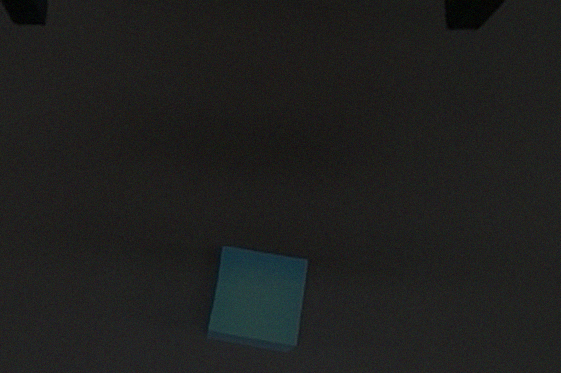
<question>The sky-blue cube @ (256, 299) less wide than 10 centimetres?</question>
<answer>yes</answer>
